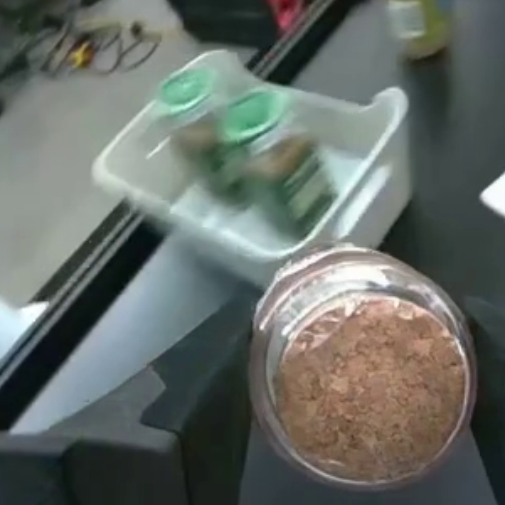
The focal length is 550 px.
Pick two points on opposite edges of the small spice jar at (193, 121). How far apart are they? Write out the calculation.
Real span ≈ 8.8 cm
Endpoints: (181, 72), (211, 189)
Span in the image = sqrt((211 - 181)^2 + (189 - 72)^2) = 121 px
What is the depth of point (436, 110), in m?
0.43
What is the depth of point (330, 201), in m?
0.38
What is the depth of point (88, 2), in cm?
283.1
